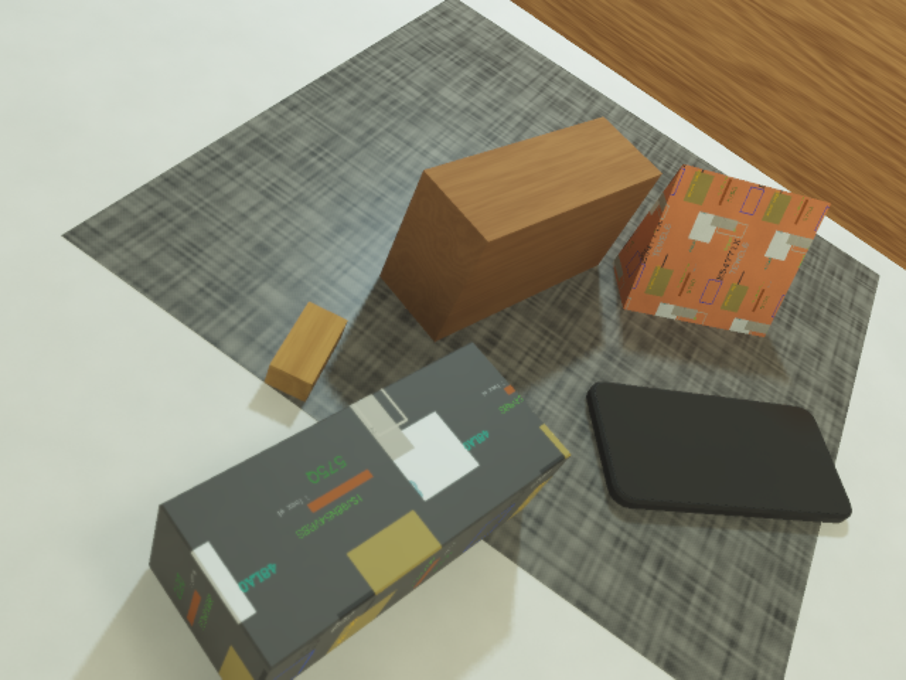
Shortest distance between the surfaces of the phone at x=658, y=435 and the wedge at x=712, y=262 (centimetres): 5.6
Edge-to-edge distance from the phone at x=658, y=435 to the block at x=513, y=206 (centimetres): 6.3
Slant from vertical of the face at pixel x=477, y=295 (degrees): 0
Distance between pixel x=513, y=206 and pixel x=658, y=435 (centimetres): 14.0
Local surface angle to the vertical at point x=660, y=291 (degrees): 25
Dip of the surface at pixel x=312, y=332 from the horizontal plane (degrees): 0
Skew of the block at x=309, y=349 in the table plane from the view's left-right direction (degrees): 72
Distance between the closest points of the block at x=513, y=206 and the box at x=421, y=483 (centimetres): 3.8
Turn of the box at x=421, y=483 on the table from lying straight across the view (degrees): 42
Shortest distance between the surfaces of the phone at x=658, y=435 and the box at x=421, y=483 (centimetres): 4.8
